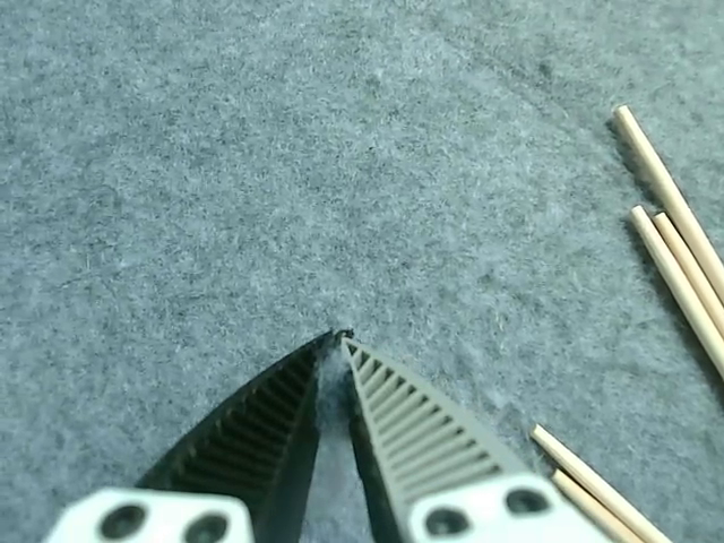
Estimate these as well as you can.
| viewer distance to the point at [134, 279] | 18 cm |
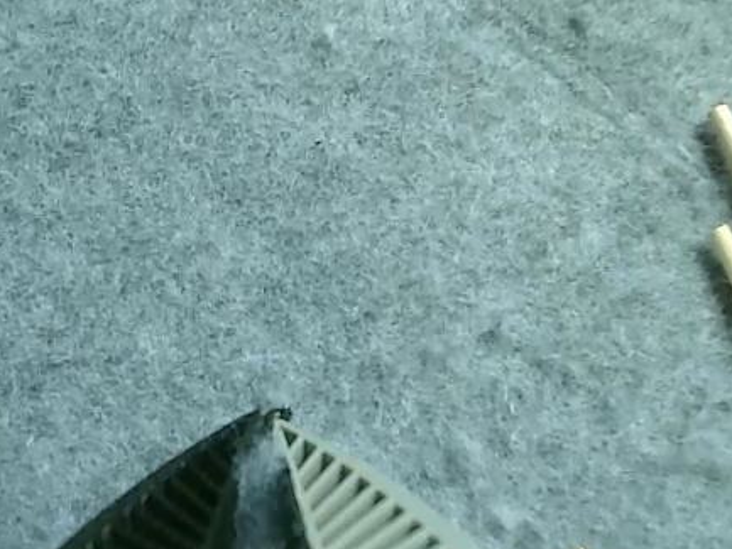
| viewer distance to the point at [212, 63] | 19 cm |
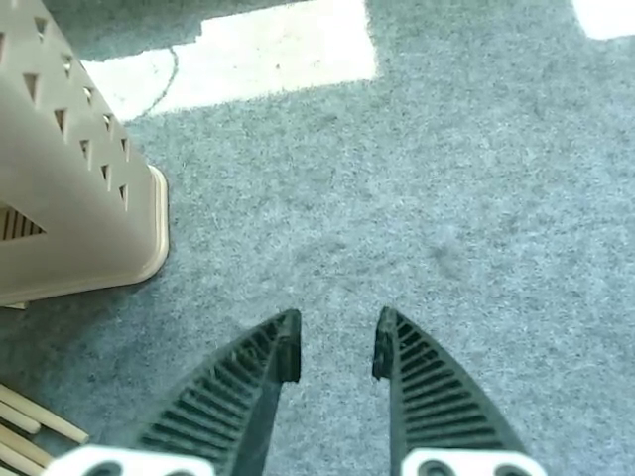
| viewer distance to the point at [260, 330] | 12 cm |
